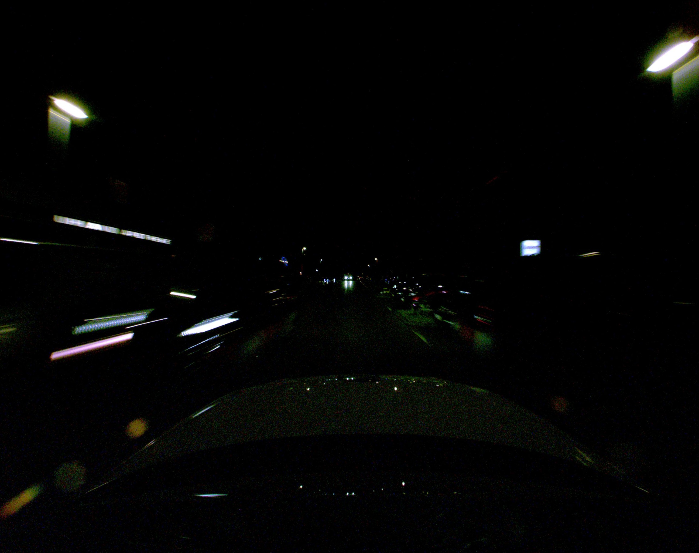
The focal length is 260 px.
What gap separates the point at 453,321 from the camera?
5.18 metres

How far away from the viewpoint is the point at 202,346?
10.9 ft

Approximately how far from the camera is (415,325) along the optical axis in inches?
315

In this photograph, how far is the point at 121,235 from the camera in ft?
44.1

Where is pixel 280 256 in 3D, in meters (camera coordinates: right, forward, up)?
(-9.54, 33.93, 2.39)

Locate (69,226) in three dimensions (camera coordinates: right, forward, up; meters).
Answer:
(-12.04, 11.06, 2.02)

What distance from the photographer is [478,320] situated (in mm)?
3700

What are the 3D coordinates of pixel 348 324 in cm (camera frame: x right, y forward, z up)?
(-20, 831, -156)

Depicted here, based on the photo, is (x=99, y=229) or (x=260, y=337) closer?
(x=260, y=337)

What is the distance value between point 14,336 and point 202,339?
188 centimetres

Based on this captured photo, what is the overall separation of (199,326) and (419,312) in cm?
782

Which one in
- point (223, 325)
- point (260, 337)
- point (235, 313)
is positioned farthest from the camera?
point (260, 337)

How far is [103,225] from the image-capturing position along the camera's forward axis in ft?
41.0

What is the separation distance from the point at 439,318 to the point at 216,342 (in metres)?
5.19

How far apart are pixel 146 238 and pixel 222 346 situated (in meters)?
15.6

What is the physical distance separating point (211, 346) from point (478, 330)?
3.63 meters

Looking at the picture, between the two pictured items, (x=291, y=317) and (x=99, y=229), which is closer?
(x=291, y=317)

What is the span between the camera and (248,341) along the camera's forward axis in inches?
147

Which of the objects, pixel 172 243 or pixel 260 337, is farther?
pixel 172 243

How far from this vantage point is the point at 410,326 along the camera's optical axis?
7.95 m

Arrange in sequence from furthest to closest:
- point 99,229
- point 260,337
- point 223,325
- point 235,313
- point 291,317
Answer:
point 99,229 → point 291,317 → point 260,337 → point 235,313 → point 223,325

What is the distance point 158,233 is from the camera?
15.9 meters

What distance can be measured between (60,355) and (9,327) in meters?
0.68
